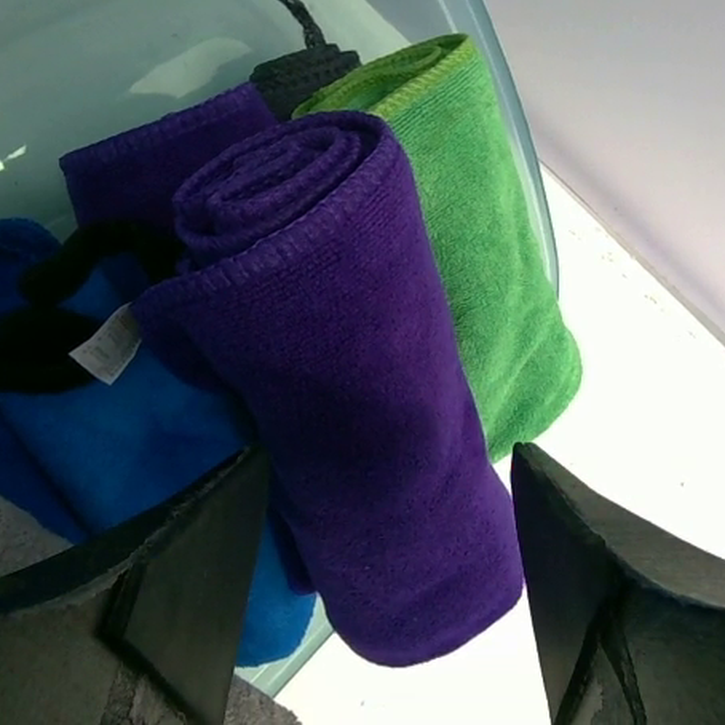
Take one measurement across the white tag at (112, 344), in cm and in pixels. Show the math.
Physical span ≈ 1.1 cm
Opposite edges: (99, 330), (128, 362)
Span in the image = √((128 - 99)² + (362 - 330)²) = 43 px
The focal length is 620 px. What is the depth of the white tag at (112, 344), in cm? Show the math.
Depth = focal length × physical span / span in the image = 620 × 1.1 / 43 = 15.9 cm
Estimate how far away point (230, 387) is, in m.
0.150
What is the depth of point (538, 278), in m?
0.236
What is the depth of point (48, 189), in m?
0.229
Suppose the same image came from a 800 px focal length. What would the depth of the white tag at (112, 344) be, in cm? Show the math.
Depth = focal length × physical span / span in the image = 800 × 1.1 / 43 = 20.5 cm
